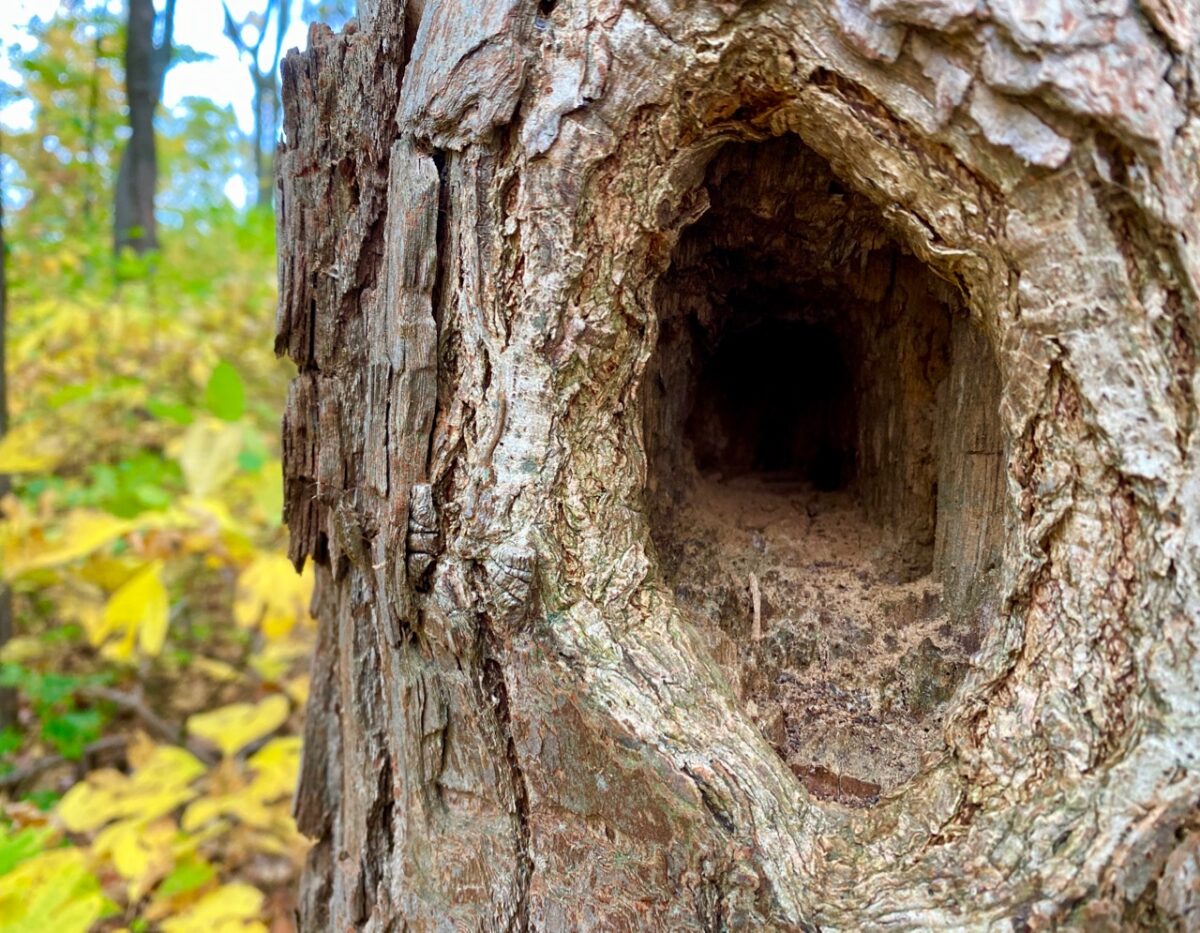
camera depth of the yellow leaf seen at 131,792 (m): 0.523
estimated depth of the knot on tree seen at 510,583 (m): 0.258
real distance the knot on tree seen at 510,583 to the yellow leaf seen at 131,792 (m): 0.402
